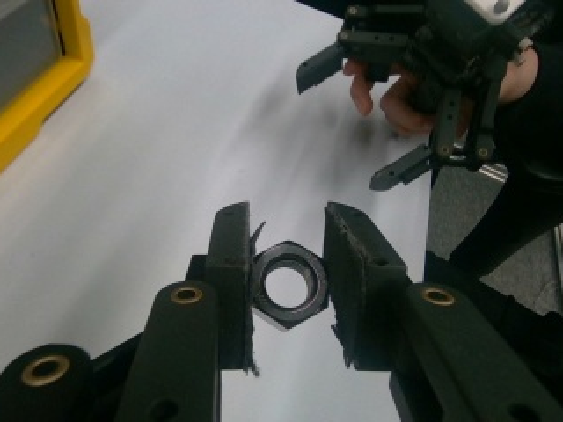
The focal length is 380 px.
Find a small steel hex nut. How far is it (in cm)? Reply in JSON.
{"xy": [287, 255], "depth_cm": 9.1}
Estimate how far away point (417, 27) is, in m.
0.262
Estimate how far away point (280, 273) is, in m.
0.268
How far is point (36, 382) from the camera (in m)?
0.053
